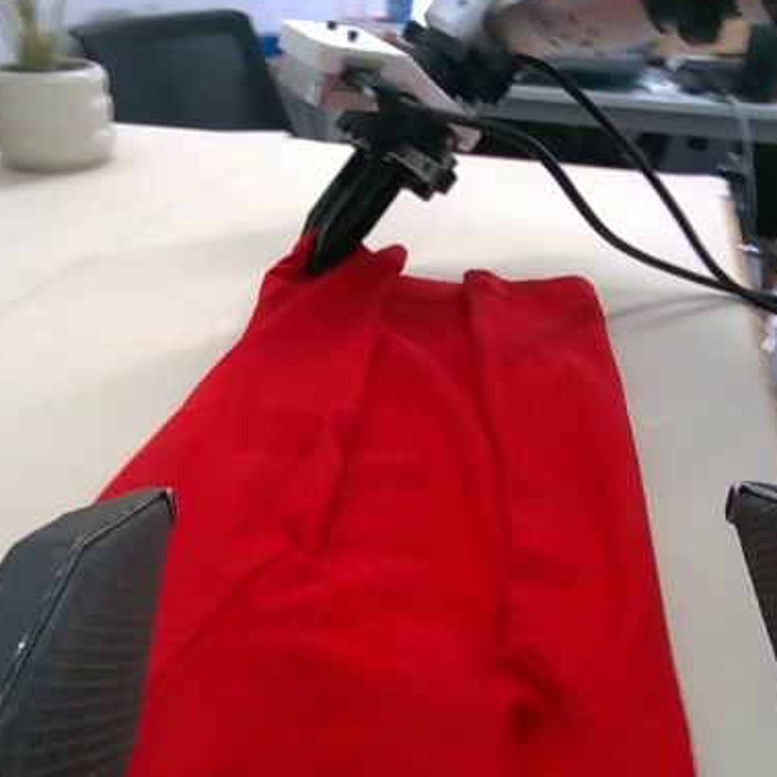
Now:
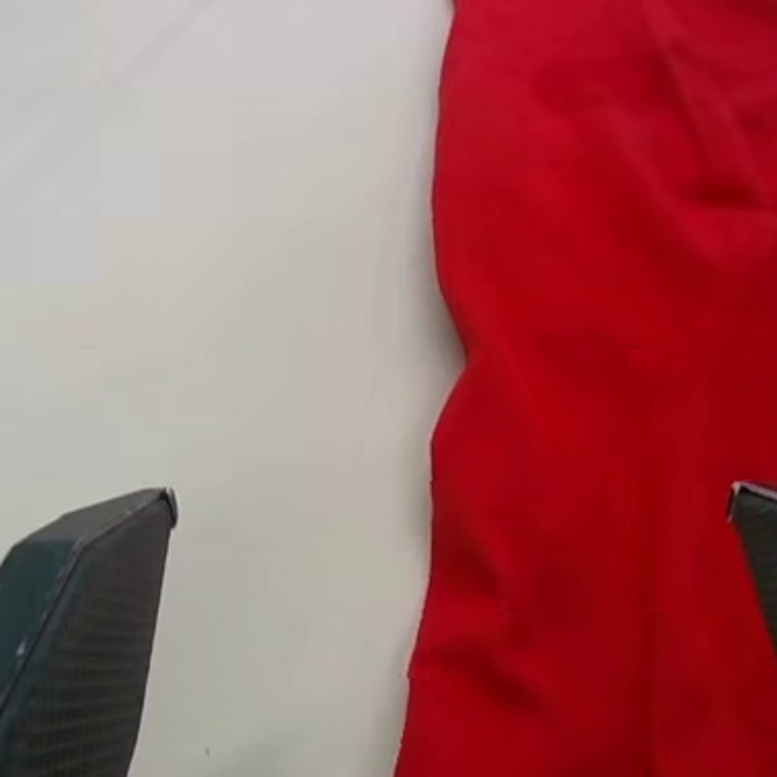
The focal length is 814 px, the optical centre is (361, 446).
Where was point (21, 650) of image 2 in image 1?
on the gripper
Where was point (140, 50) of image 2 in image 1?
out of view
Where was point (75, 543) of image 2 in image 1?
on the gripper
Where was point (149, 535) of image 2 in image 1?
on the gripper
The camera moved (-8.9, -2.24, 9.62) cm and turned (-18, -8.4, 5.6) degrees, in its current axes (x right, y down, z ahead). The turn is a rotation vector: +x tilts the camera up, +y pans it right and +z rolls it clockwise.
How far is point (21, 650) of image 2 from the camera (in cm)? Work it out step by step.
In image 1: it moves with the camera, so can't triangulate
Depth by eye ≈ 6.2 cm
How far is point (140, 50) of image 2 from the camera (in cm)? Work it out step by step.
In image 1: out of view, so can't triangulate
Depth by eye ≈ 32.7 cm
